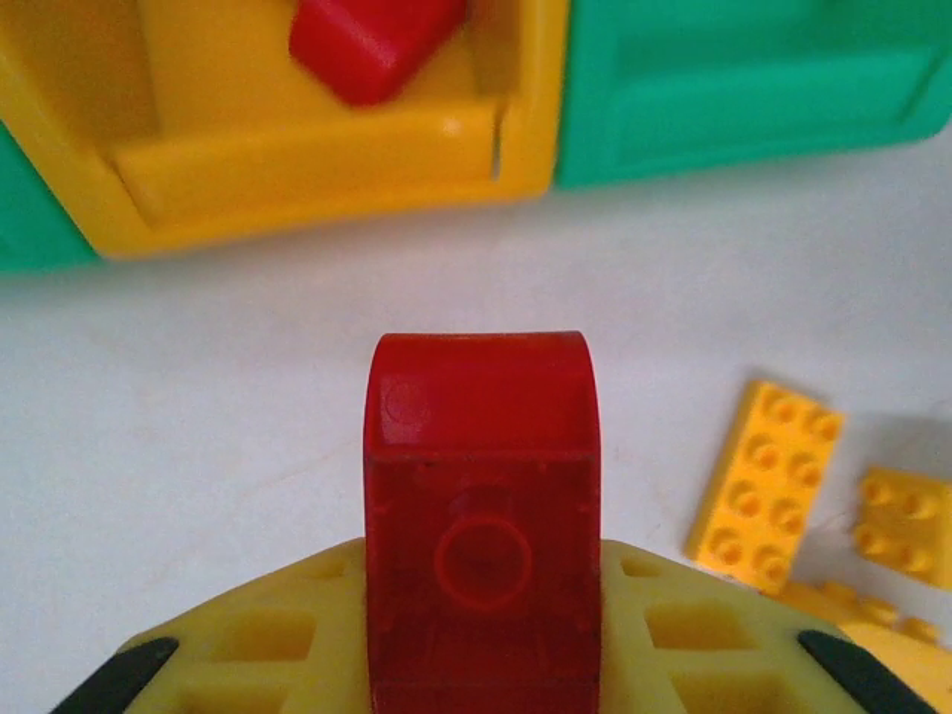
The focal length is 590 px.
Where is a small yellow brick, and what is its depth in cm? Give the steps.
Pixel: (748, 528)
Edges: (717, 467), (811, 504)
Size in the image = √((811 − 717)² + (504 − 467)²) = 101 px
Physical size ≈ 3.3 cm
Distance from the camera = focal length × physical size / size in the image = 590 × 3.3 / 101 = 19.3 cm
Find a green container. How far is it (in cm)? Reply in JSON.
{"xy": [679, 85], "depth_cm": 14.7}
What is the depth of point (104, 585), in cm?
17.5
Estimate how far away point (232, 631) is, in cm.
7.1
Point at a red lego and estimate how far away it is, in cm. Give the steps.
Pixel: (484, 452)
Edges: (366, 525), (599, 523)
Size in the image = √((599 − 366)² + (525 − 523)²) = 233 px
Physical size ≈ 3.1 cm
Distance from the camera = focal length × physical size / size in the image = 590 × 3.1 / 233 = 7.8 cm
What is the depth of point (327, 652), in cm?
6.3
